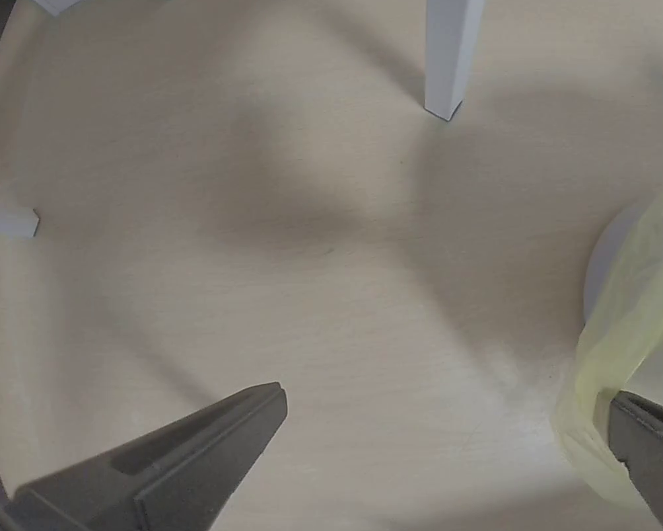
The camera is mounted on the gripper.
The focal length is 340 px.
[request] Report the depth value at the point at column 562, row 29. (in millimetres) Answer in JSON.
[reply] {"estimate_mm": 232}
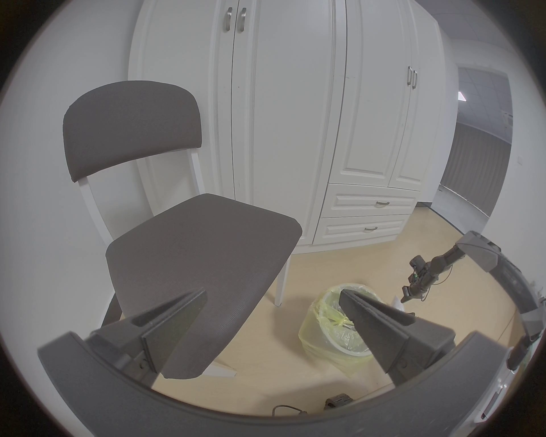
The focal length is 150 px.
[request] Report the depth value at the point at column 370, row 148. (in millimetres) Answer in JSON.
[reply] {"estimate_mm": 549}
